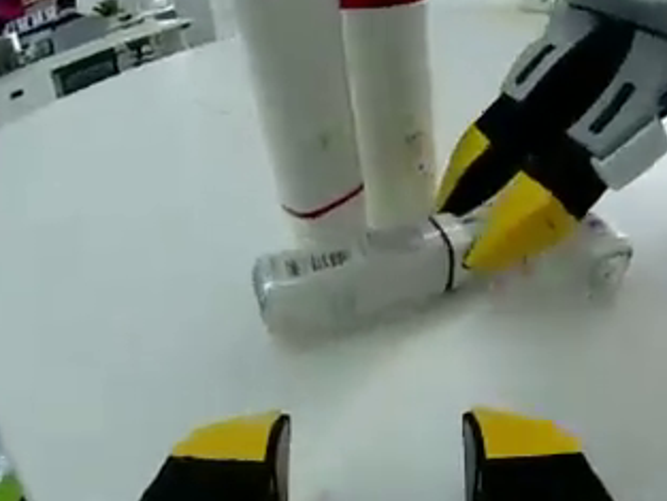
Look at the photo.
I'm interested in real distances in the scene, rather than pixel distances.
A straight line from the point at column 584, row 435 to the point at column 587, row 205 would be 3.4 inches long.
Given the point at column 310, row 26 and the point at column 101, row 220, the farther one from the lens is the point at column 101, row 220.
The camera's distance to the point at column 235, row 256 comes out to 9.8 inches.
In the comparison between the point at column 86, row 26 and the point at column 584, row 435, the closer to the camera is the point at column 584, row 435.
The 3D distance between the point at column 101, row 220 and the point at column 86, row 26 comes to 122.9 inches.
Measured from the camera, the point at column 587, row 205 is 6.0 inches away.
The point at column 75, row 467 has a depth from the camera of 5.8 inches.
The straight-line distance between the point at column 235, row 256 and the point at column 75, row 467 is 5.7 inches.
